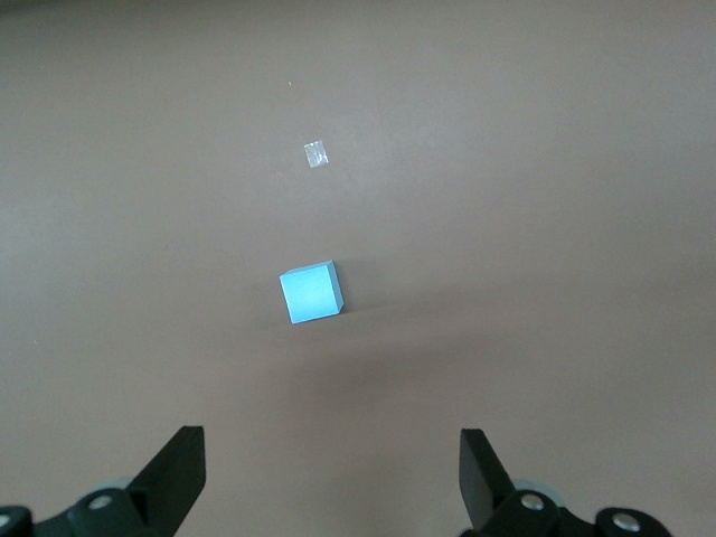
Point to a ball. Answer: Not in the image.
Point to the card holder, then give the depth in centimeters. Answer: Not found.
